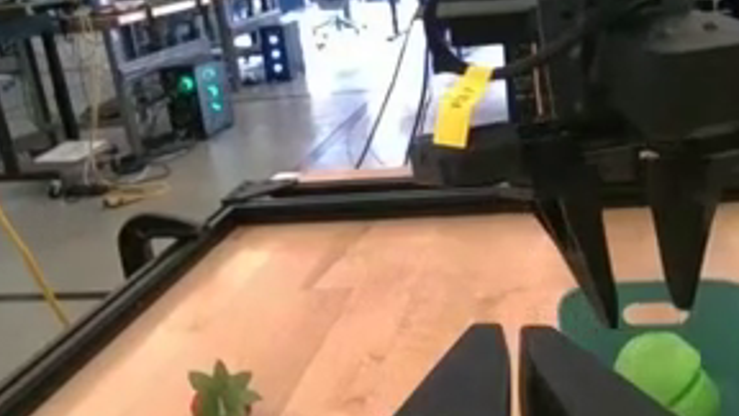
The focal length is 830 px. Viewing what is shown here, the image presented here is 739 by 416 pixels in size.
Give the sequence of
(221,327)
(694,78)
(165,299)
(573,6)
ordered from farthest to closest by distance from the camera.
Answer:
1. (165,299)
2. (221,327)
3. (573,6)
4. (694,78)

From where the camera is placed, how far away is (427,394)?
0.273ft

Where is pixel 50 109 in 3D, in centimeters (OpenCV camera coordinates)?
(-174.4, -54.1, 473.4)

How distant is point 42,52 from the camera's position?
15.431ft

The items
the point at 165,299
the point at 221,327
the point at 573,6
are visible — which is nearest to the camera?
the point at 573,6

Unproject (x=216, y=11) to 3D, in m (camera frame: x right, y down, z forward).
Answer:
(-0.875, -1.140, 4.945)

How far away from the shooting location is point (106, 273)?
3294mm

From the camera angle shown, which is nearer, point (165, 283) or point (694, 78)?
point (694, 78)

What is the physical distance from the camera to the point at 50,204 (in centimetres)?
432.3

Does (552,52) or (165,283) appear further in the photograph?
(165,283)

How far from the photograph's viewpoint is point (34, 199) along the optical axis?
4460 mm

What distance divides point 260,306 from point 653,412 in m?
0.559

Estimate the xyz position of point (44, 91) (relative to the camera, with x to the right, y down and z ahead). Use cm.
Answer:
(-176.0, -63.5, 470.5)

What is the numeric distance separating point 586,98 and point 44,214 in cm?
419.7

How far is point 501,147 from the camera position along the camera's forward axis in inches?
12.39

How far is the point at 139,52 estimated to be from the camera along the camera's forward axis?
4.837 metres

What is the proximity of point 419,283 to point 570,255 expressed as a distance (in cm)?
27.5

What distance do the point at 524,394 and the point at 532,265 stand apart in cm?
54.5

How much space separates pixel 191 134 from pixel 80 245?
1.322 metres

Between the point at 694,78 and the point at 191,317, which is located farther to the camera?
the point at 191,317

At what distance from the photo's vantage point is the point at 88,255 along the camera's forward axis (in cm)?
351.4

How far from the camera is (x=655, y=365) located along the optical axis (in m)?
0.356

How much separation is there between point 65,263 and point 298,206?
113.80 inches
